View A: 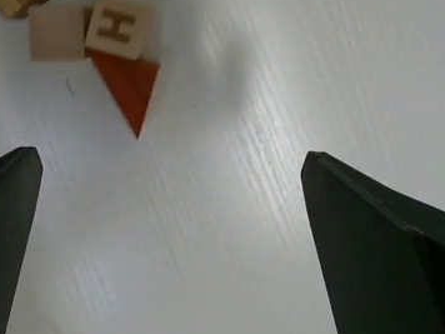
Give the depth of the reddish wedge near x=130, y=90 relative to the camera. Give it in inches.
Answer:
10.6
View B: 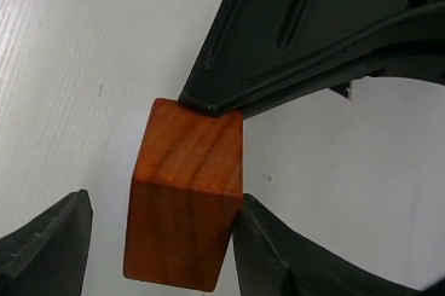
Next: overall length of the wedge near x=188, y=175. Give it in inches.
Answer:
2.1
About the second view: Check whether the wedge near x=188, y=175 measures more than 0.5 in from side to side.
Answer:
Yes.
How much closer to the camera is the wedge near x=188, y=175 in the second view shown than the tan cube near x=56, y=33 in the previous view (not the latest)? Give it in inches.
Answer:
5.3
